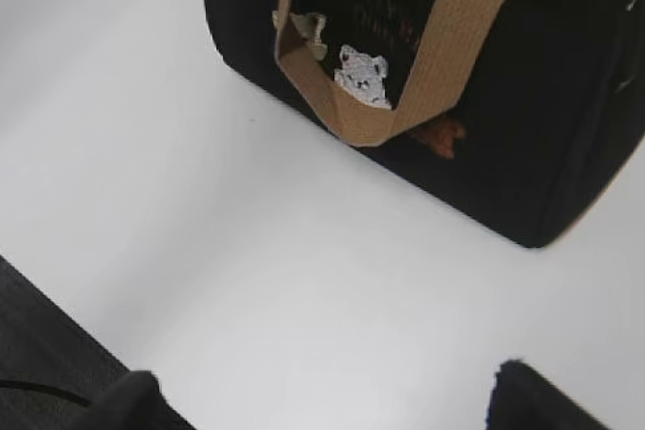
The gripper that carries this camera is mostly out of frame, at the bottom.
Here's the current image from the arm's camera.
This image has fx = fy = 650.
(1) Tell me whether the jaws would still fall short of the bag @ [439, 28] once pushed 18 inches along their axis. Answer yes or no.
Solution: no
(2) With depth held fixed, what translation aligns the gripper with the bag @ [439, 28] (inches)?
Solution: right by 2.1 inches, up by 2.2 inches
